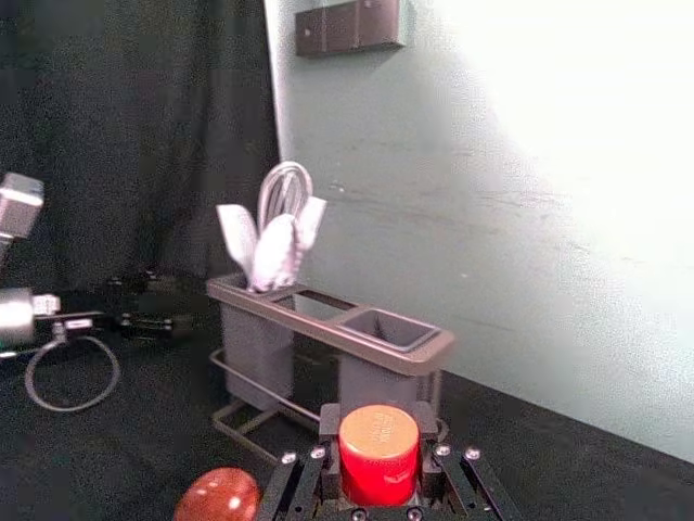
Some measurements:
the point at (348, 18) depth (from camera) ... 32.3 inches
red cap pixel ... (378, 454)
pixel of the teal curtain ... Not in this picture
